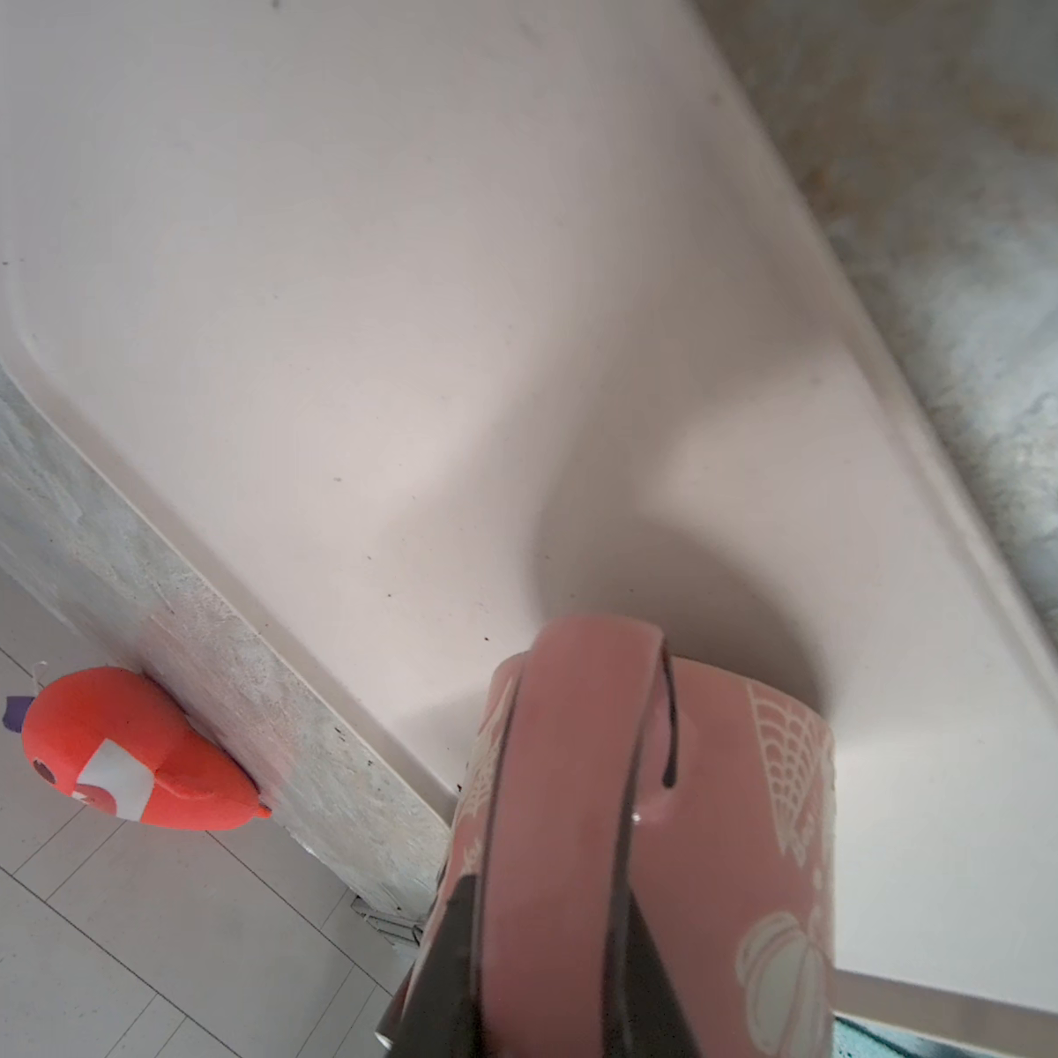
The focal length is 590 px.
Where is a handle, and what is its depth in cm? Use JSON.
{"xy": [567, 901], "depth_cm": 6.8}
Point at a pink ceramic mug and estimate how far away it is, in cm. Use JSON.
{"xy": [702, 828], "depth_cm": 9.2}
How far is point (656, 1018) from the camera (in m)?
0.065
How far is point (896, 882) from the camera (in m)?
0.172
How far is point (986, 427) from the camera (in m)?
0.093
